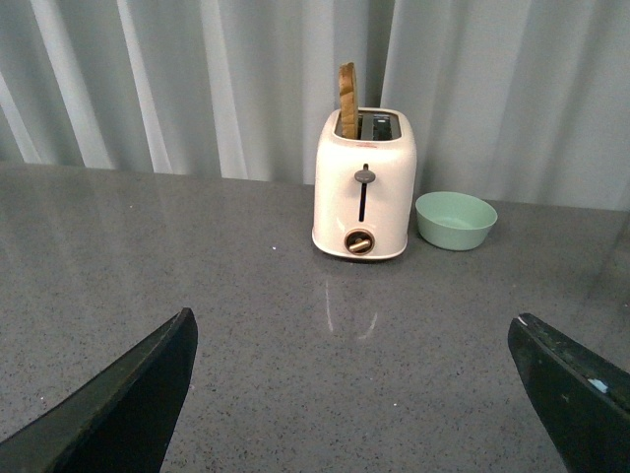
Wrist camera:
From this photo, how wide is the toaster at (364, 174)? In mm, please. Answer in a sentence.

The toaster at (364, 174) measures 122 millimetres across.

The toaster at (364, 174) is how far from the camera? In mm, please. Answer in a sentence.

From the lens, the toaster at (364, 174) is about 451 millimetres away.

Estimate the distance from the camera to the brown slice at (348, 96). In mm, please. Answer in a sentence.

The range from the camera to the brown slice at (348, 96) is 503 millimetres.

